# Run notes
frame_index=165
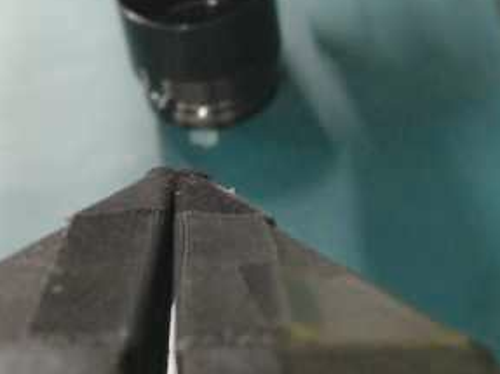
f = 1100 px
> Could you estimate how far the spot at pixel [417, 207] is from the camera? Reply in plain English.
The distance from the camera to the spot at pixel [417, 207] is 464 mm.
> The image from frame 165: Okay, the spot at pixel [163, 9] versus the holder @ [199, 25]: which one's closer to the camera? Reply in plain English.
In the depth comparison of the spot at pixel [163, 9] and the holder @ [199, 25], the closer one is the holder @ [199, 25].
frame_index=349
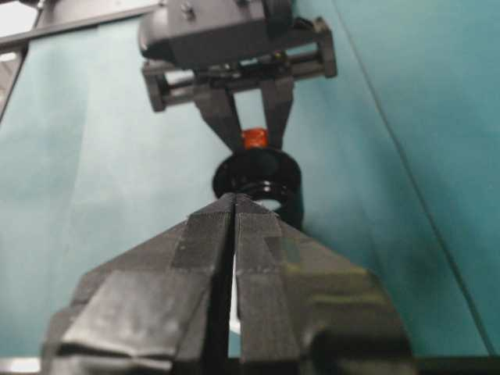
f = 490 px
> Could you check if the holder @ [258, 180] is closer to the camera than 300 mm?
No
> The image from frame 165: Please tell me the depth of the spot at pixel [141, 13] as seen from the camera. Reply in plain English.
The spot at pixel [141, 13] lies at roughly 520 mm from the camera.
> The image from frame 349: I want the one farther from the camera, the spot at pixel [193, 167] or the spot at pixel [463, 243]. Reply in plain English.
Out of the spot at pixel [193, 167] and the spot at pixel [463, 243], the one further from the camera is the spot at pixel [193, 167].
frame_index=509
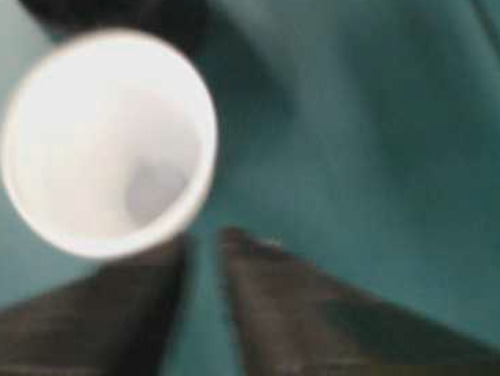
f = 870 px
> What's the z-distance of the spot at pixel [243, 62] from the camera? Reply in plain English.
The distance between the lens and the spot at pixel [243, 62] is 382 mm.
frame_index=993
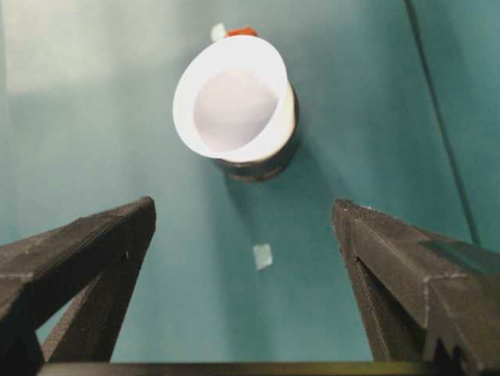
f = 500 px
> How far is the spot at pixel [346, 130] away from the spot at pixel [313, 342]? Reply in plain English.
The 3D distance between the spot at pixel [346, 130] and the spot at pixel [313, 342] comes to 161 mm.
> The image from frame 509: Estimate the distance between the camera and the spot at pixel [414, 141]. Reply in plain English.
The spot at pixel [414, 141] appears at a camera distance of 359 mm.
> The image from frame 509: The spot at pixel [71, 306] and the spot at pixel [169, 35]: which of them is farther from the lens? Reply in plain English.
When the spot at pixel [71, 306] and the spot at pixel [169, 35] are compared by camera distance, the farther is the spot at pixel [169, 35].
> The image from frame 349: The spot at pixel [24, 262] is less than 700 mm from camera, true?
Yes
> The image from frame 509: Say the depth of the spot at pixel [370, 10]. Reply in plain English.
The depth at the spot at pixel [370, 10] is 381 mm.
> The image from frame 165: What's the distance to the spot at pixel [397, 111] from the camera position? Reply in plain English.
The depth at the spot at pixel [397, 111] is 507 mm.
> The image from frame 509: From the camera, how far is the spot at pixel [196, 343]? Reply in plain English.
Seen from the camera, the spot at pixel [196, 343] lies at a depth of 346 mm.
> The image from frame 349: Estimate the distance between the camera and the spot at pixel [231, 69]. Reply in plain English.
The distance from the camera to the spot at pixel [231, 69] is 362 mm.
